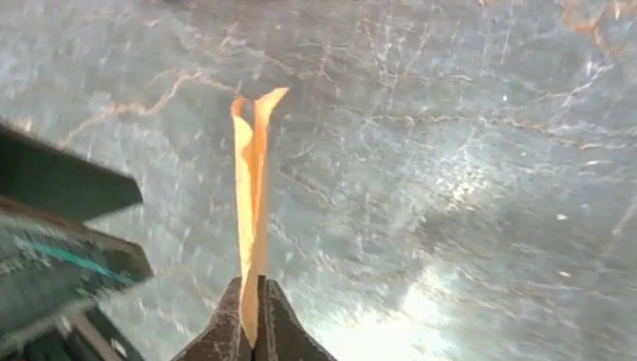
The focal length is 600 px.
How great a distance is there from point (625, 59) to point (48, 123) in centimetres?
39.0

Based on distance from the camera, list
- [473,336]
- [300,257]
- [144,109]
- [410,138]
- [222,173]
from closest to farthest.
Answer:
1. [473,336]
2. [410,138]
3. [300,257]
4. [222,173]
5. [144,109]

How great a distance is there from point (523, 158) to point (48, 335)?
341mm

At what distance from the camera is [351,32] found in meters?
0.346

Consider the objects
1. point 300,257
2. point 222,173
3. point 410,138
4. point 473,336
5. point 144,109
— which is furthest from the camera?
point 144,109

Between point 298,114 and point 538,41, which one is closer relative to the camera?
point 538,41

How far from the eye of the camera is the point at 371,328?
0.318m

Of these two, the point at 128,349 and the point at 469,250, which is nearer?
the point at 469,250

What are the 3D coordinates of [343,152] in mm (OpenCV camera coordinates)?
(13, -15, 339)

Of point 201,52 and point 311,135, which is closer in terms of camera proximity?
point 311,135

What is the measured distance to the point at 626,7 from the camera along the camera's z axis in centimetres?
28.5

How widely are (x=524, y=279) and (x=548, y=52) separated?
0.352ft

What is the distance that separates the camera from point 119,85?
427mm

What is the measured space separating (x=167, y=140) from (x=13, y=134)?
0.154 metres

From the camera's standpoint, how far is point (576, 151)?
0.286m

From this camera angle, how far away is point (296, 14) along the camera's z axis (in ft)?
1.197

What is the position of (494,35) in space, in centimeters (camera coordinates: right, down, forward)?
(8.5, -7.1, 31.0)

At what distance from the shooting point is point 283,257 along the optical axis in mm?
347

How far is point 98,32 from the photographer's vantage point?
1.457 feet

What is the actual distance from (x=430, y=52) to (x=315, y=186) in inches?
3.68

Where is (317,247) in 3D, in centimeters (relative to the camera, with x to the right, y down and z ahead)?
(-0.1, 3.8, 33.8)

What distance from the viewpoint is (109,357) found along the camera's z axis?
15.65 inches

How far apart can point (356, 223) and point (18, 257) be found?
0.190 metres
